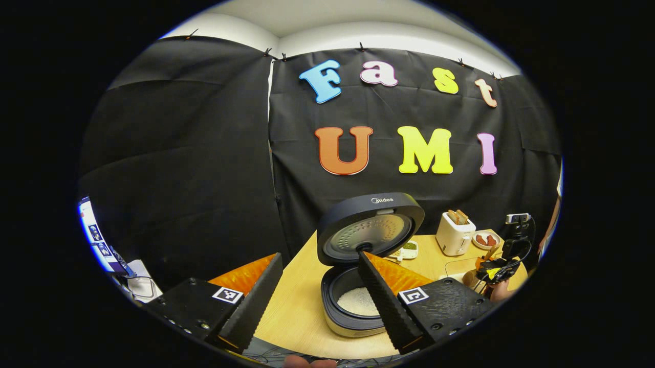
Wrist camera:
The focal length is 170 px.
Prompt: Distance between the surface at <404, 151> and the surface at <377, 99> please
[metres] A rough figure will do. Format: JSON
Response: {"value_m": 0.36}

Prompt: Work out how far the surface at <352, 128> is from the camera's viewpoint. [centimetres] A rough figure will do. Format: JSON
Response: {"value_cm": 82}

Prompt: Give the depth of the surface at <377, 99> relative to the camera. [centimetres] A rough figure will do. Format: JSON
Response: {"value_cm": 75}

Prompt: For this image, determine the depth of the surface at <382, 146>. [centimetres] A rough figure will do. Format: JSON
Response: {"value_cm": 81}

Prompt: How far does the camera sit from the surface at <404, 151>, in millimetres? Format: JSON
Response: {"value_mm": 784}

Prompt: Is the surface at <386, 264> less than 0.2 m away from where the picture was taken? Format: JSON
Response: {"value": true}

